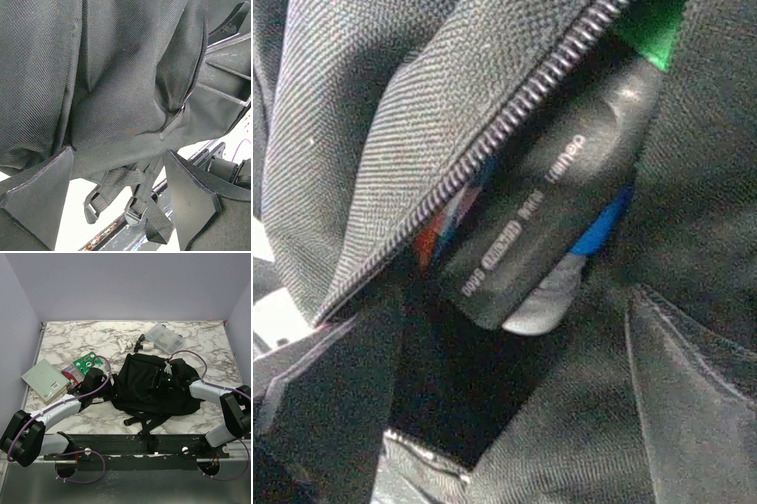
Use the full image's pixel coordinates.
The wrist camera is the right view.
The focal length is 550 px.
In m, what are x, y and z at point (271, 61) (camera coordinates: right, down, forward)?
(-0.076, -0.063, 0.180)

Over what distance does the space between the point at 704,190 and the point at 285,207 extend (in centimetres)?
9.7

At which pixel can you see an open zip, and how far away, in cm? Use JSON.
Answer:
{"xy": [544, 80], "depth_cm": 9.2}

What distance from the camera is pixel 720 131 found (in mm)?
98

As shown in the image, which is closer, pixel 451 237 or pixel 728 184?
pixel 728 184

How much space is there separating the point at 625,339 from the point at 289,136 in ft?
0.313

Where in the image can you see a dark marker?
(551,207)

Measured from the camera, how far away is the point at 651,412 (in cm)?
11.2

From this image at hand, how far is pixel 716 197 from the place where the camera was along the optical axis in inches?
4.36

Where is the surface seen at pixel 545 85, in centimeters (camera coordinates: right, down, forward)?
(0.7, -2.8, 9.2)

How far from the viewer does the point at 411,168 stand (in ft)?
0.351

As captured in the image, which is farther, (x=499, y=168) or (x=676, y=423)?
(x=499, y=168)

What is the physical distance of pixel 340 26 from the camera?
0.347 ft

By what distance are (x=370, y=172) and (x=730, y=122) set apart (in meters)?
0.072

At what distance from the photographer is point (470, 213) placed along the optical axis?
12.8 centimetres

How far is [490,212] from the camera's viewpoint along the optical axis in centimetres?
12.5

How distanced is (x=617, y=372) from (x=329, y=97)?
0.099 m

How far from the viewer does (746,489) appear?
2.43 inches

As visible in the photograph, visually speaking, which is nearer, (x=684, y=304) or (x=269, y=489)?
(x=269, y=489)
